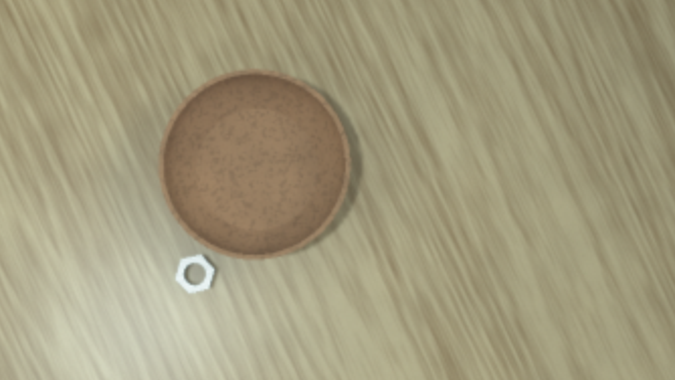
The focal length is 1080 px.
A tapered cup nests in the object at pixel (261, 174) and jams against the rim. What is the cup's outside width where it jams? Approx. 8.2 centimetres.
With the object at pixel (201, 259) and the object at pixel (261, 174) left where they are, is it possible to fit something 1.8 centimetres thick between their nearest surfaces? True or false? False.
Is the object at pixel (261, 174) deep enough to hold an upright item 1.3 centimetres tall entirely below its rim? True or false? True.
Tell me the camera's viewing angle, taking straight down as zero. Approx. 5°.
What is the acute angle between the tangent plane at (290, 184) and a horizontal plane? Approx. 0°.
